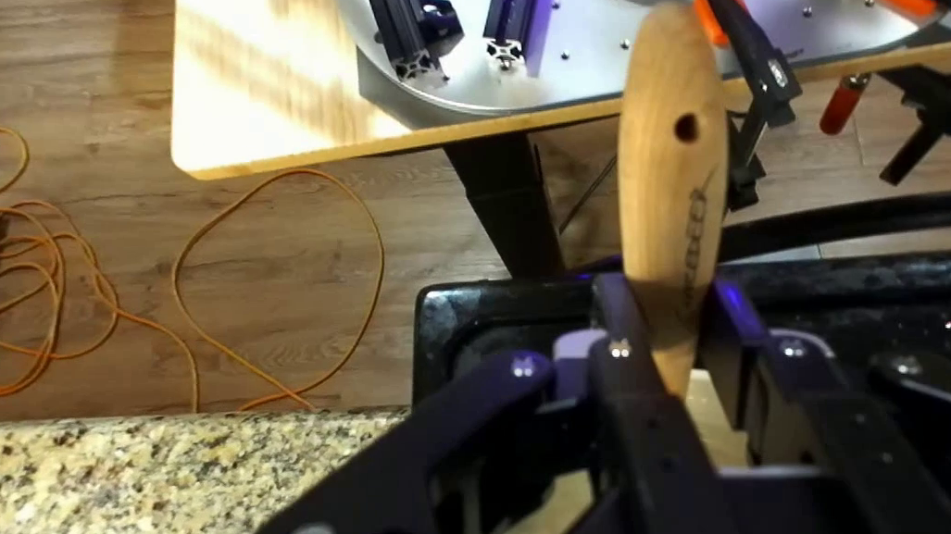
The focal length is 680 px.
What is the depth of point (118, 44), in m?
1.63
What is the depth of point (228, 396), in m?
1.34
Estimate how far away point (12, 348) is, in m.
1.41
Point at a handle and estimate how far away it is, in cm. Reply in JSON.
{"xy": [674, 157], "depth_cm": 14.6}
